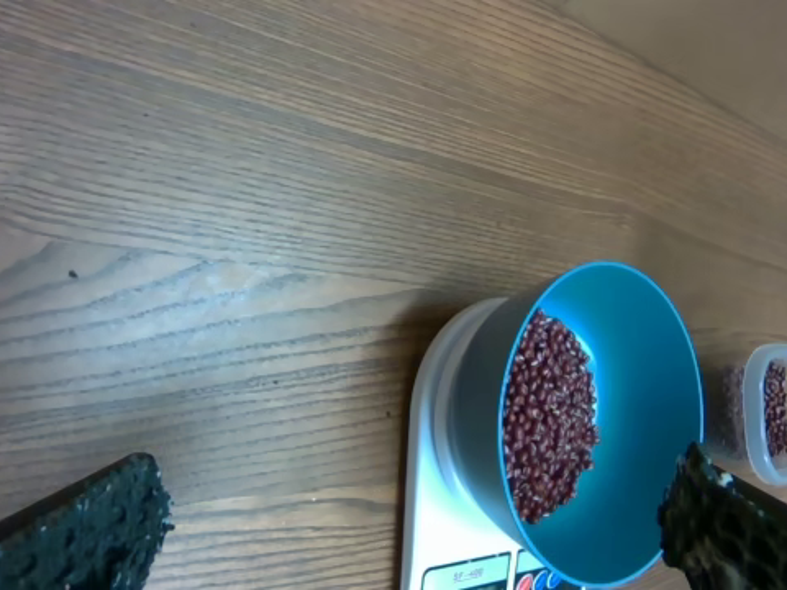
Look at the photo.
**Is the bowl @ (646, 376) less than 400 mm away from the gripper tips or not? (yes/no)**
yes

**If the gripper moves 200 mm in the direction it points, is it still short of the scale @ (441, 443), or not? (yes/no)**
no

